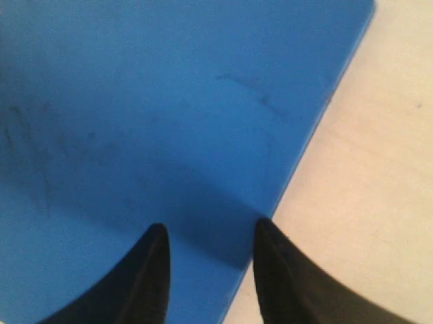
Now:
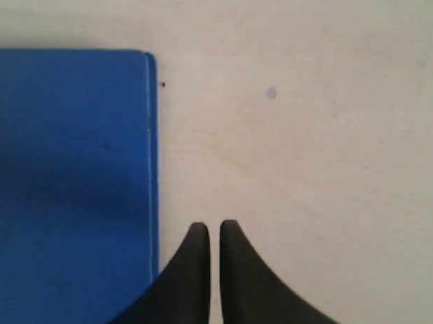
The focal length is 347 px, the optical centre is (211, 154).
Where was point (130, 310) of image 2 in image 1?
on the gripper
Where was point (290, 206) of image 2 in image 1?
out of view
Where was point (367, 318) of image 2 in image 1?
out of view
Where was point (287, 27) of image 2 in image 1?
out of view
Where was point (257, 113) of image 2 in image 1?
out of view
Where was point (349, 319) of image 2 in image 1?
out of view
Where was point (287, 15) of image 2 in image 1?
out of view
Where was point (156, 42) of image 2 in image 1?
out of view
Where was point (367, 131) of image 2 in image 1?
out of view
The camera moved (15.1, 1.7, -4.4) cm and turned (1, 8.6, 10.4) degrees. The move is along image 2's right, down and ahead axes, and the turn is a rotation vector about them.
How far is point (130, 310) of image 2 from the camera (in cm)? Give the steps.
Same point in image 1: it moves with the camera, so can't triangulate
Estimated depth ≈ 6.9 cm
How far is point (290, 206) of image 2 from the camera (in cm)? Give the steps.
Same point in image 1: out of view, so can't triangulate
Estimated depth ≈ 14.1 cm
